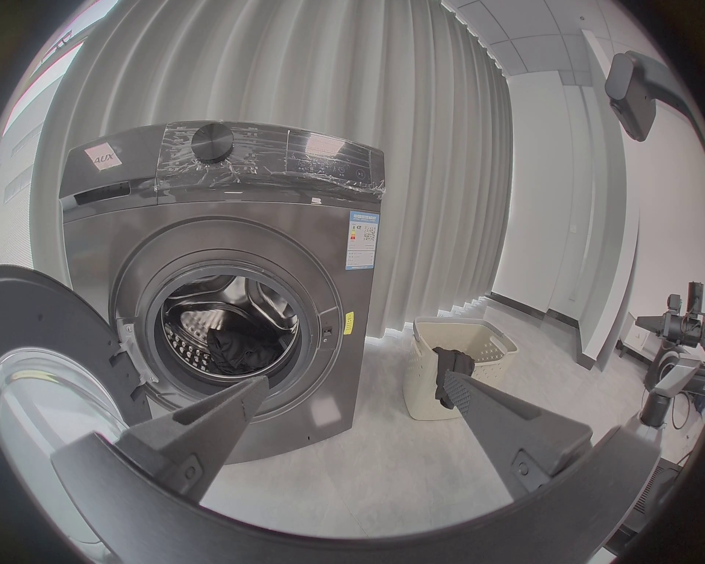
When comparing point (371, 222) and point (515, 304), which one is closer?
point (371, 222)

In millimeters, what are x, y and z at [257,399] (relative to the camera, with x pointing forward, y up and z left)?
(85, -62, 51)

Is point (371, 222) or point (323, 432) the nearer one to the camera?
point (371, 222)

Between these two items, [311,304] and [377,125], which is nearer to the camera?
[311,304]

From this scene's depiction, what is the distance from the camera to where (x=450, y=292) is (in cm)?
150.4

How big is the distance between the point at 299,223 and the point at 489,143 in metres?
1.906

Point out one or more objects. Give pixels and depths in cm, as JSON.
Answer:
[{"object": "drum", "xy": [238, 349], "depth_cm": 47.2}]

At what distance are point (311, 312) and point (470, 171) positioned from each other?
1.563 metres

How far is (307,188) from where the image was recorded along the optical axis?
275mm

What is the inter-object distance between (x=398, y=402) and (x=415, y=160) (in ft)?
3.942

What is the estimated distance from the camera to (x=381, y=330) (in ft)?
3.716

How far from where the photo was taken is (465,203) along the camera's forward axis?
127.7cm

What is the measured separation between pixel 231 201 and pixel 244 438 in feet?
1.857

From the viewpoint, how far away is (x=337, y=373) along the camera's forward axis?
0.443m

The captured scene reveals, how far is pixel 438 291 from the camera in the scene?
1372 millimetres

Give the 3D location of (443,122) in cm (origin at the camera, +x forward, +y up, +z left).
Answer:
(89.4, 99.2, -56.4)

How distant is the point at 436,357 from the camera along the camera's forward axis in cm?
51.5

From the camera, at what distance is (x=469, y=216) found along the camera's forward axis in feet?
4.280
